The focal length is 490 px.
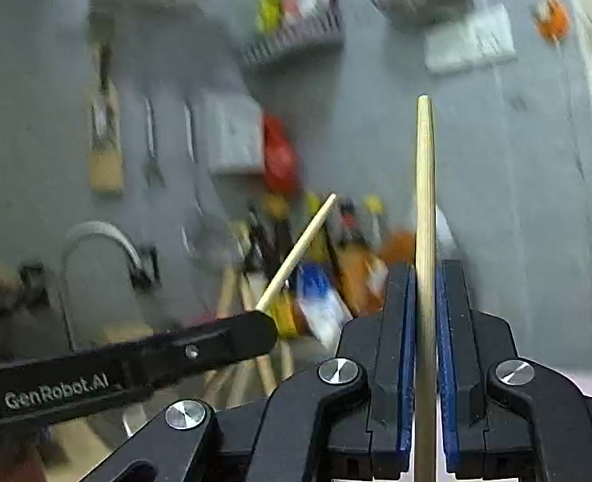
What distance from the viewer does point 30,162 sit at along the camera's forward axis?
2.671 feet

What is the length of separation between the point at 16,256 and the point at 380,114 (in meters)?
0.763

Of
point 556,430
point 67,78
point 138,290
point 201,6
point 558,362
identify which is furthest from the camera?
point 201,6

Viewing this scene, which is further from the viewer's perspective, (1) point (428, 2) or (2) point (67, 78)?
(2) point (67, 78)

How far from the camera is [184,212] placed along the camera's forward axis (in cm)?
102.5

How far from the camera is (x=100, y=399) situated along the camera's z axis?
4.51 inches

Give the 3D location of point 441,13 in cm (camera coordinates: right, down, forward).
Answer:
(24.9, -40.1, 77.7)

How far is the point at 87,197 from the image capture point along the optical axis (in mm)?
889

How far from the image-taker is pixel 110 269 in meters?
0.922

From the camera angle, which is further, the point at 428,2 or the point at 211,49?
the point at 211,49

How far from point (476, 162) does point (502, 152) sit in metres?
0.054

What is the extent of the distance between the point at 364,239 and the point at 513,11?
527 millimetres

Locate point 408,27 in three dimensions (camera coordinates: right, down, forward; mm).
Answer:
(209, -409, 867)

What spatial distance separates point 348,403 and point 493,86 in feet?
2.630

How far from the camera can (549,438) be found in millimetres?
64

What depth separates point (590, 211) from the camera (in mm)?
674

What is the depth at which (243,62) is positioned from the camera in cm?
110.6

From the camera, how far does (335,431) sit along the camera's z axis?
0.081 m

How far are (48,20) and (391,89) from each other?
0.710 m

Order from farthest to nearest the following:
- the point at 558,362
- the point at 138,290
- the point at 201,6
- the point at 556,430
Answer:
the point at 201,6, the point at 138,290, the point at 558,362, the point at 556,430

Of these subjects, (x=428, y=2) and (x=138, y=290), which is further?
(x=138, y=290)

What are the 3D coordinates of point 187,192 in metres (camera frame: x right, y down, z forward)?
(-0.231, -0.094, 1.029)

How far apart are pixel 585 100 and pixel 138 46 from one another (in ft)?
2.847
